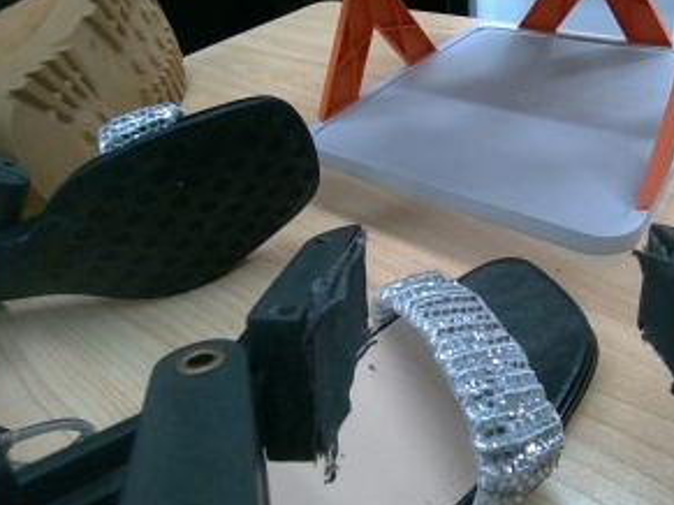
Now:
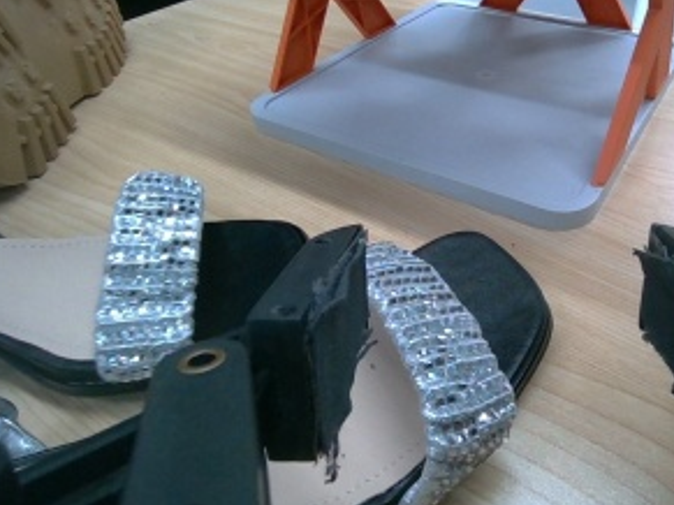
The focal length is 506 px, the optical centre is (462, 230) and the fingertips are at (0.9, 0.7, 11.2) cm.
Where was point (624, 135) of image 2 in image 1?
[668, 157]
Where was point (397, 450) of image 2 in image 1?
[448, 478]
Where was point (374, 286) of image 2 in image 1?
[423, 316]
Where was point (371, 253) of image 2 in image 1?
[419, 283]
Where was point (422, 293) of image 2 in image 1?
[470, 323]
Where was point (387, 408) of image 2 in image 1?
[437, 436]
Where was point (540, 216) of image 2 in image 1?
[585, 241]
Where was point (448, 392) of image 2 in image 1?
[497, 423]
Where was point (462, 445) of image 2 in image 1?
[512, 476]
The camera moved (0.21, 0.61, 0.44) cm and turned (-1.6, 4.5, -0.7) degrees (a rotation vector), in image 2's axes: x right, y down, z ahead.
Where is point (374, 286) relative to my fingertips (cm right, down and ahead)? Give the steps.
Match in image 1: (423, 316)
Lens distortion: small
With the camera's turn undone = (423, 316) rotated by (1.6, -4.5, 0.7) degrees = (382, 302)
Parallax in y = 302 - 286 = 16 px
Pixels from centre = 302 - 230 = 72 px
Depth = (focal length * move down - pixels from centre * move ahead) / parallax = (506 * 0.61 - 72 * 0.44) / 16 = (308.66 - 31.68) / 16 = 276.98 / 16 = 17.3 cm
Right of the camera = (x - centre x) * depth / focal length = (374 - 462) * 17.3 / 506 = -3.0 cm
Down from the camera = (y - centre y) * depth / focal length = (286 - 230) * 17.3 / 506 = 1.9 cm
From the fingertips = (right, down, depth) - fingertips = (-3.0, 1.9, 17.3) - (0.9, 0.7, 11.2) = (-3.9, 1.2, 6.1) cm
Between the fingers? no
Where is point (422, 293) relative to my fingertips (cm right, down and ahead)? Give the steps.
Match in image 1: (470, 323)
Lens distortion: small, but the shift is too small to rely on once the turn is undone
Depth by eye: about 16.5 cm
Right of the camera = (x - centre x) * depth / focal length = (422 - 462) * 16.5 / 506 = -1.3 cm
Down from the camera = (y - centre y) * depth / focal length = (293 - 230) * 16.5 / 506 = 2.1 cm
From the fingertips = (right, down, depth) - fingertips = (-1.3, 2.1, 16.5) - (0.9, 0.7, 11.2) = (-2.2, 1.4, 5.3) cm
Between the fingers? no
